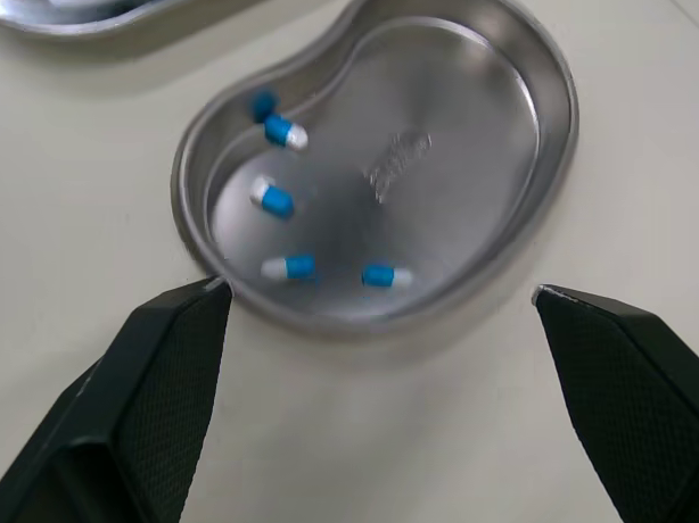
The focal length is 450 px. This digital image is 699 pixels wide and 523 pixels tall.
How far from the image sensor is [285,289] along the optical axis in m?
0.160

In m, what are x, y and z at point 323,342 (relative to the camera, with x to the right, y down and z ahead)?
(-0.009, 0.029, 0.156)

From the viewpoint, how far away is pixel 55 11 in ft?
0.508

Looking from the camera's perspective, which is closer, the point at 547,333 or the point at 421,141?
the point at 547,333

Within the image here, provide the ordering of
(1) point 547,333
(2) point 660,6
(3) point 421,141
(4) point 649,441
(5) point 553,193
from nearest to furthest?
(4) point 649,441 < (1) point 547,333 < (5) point 553,193 < (3) point 421,141 < (2) point 660,6

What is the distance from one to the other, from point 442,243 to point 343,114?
69 millimetres

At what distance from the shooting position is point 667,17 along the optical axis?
0.238 m

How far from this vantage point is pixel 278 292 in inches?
6.24

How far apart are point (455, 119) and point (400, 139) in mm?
29

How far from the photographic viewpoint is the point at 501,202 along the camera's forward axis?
0.614 feet

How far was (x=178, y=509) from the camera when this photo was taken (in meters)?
0.069

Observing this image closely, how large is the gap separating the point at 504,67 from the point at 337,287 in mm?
133

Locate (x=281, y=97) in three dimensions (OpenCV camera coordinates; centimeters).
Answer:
(-2.7, -6.5, 17.7)

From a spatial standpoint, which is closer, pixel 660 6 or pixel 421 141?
pixel 421 141

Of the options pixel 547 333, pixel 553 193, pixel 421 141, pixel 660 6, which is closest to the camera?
pixel 547 333

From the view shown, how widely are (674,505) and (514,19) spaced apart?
0.195m

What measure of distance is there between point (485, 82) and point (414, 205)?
0.072 m

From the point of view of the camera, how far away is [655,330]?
0.070 m

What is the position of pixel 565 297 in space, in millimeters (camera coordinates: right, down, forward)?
(44, 7, 90)

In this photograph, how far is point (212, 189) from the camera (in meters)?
0.167

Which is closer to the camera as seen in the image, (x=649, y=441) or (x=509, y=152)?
(x=649, y=441)

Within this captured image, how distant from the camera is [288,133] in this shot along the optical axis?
0.582 feet

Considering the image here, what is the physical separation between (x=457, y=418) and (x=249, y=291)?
0.079 m
